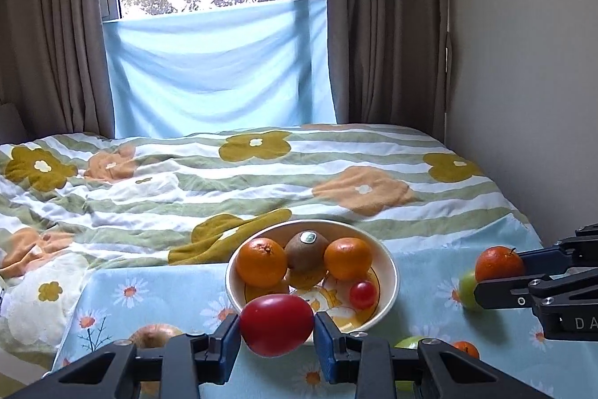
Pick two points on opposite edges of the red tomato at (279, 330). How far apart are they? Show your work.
True size: about 2.7 cm
Endpoints: (267, 295), (287, 353)
Size in pixels = sqrt((287 - 267)^2 + (353 - 295)^2) = 61 px
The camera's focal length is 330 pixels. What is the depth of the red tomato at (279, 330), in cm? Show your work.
Depth = focal length * true size / size in pixels = 330 * 2.7 / 61 = 14.6 cm
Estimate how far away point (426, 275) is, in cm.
40.5
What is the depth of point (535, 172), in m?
0.84
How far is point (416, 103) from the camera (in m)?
1.39
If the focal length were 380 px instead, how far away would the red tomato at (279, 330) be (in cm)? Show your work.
Depth = focal length * true size / size in pixels = 380 * 2.7 / 61 = 16.8 cm
